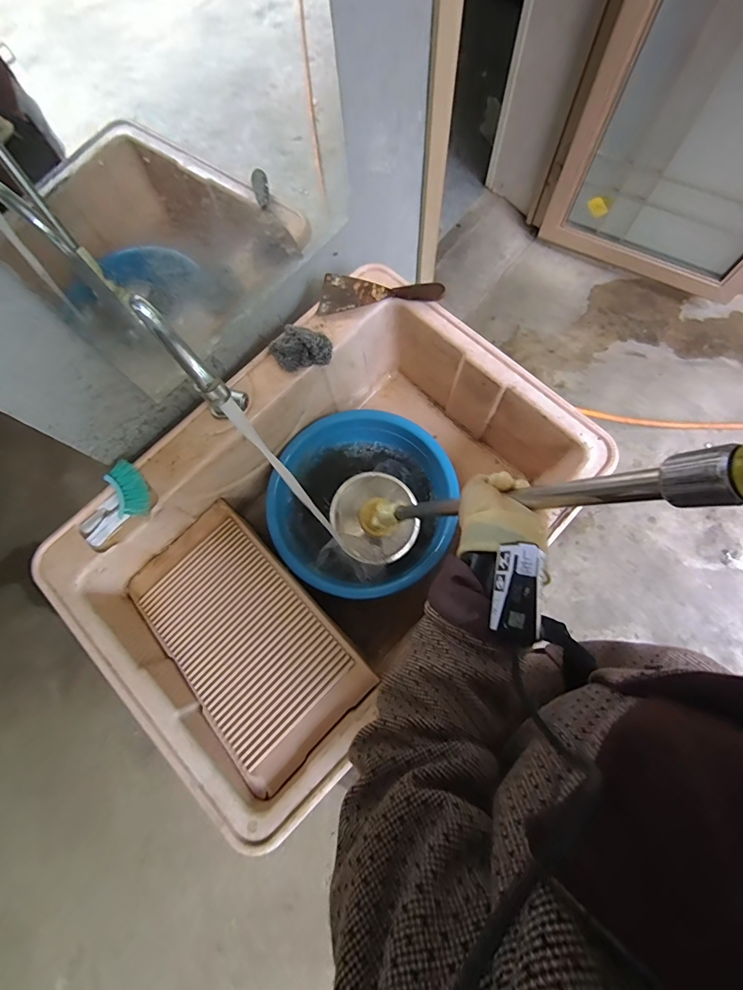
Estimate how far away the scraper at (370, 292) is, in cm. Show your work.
Endpoints: (320, 294), (444, 294)
Physical span ≈ 21.6 cm
Apparent span = 444 - 320 = 124 px
Focal length ≈ 420 px
Distance = focal length × physical span / apparent span = 420 × 21.6 / 124 = 73.2 cm
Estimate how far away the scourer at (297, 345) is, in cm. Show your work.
Endpoints: (268, 348), (333, 348)
Physical span ≈ 10.8 cm
Apparent span = 333 - 268 = 65 px
Distance = focal length × physical span / apparent span = 420 × 10.8 / 65 = 69.8 cm
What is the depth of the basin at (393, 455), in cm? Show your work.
Endpoints: (266, 494), (459, 494)
Physical span ≈ 36.7 cm
Apparent span = 459 - 266 = 193 px
Distance = focal length × physical span / apparent span = 420 × 36.7 / 193 = 79.9 cm
